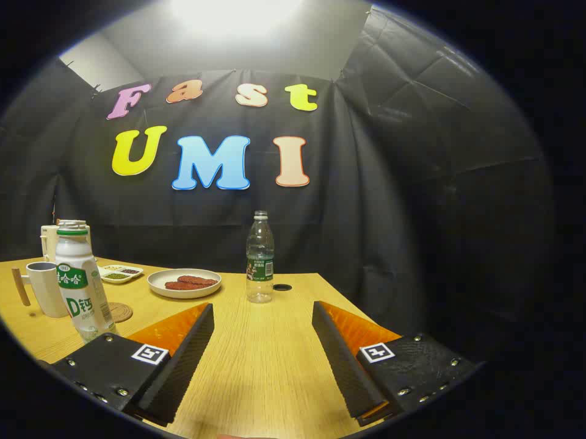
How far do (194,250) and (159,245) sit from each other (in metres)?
0.18

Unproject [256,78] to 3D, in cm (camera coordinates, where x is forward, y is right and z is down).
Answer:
(91.9, -17.9, -99.6)

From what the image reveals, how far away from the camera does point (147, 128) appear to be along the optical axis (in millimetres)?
789

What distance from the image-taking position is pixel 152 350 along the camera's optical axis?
0.05m

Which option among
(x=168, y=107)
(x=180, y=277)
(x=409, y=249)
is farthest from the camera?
(x=168, y=107)

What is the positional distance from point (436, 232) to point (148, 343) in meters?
0.74

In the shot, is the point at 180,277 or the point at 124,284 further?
the point at 180,277

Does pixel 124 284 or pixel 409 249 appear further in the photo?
pixel 409 249

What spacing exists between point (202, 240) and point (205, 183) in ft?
0.95

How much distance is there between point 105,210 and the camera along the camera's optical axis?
2.341 ft

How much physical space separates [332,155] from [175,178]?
76.2cm

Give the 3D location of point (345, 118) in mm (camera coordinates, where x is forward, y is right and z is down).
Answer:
(916, 298, -613)

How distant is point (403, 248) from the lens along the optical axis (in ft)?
2.20

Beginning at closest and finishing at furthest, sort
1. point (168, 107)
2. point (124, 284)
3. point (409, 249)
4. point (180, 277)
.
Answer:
point (124, 284) < point (180, 277) < point (409, 249) < point (168, 107)

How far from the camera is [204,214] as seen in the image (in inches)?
31.53

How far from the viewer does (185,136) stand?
0.81 metres

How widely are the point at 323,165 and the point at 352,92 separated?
0.54 meters

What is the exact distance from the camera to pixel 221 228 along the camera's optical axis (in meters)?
0.81

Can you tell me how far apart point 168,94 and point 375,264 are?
1.56 metres

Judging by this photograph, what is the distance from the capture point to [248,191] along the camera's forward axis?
0.85 m

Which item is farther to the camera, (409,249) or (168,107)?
(168,107)

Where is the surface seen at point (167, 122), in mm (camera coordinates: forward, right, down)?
(805, -650, -619)

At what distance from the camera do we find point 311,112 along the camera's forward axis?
0.96 meters
